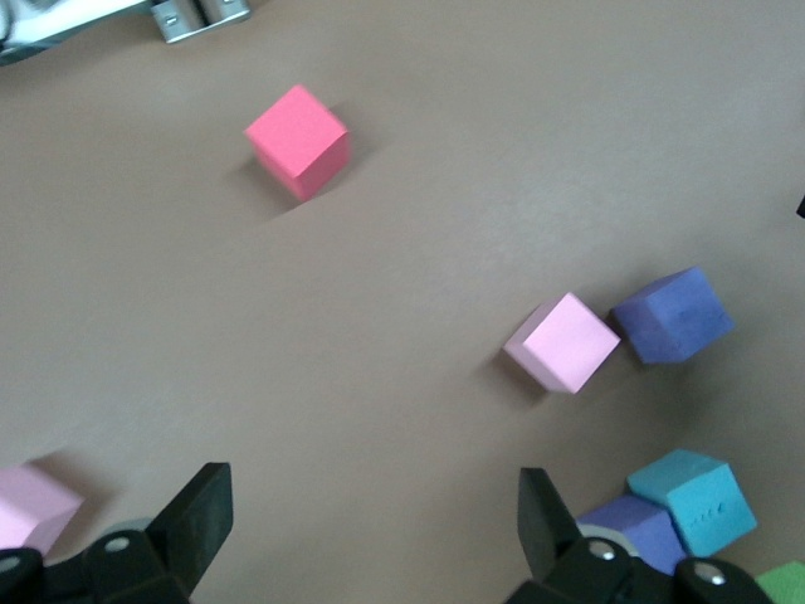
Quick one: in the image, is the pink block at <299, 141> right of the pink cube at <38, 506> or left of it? right
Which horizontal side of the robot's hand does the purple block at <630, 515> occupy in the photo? right
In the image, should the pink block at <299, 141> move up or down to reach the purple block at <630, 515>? down
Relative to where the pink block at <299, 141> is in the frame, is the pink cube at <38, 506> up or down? down
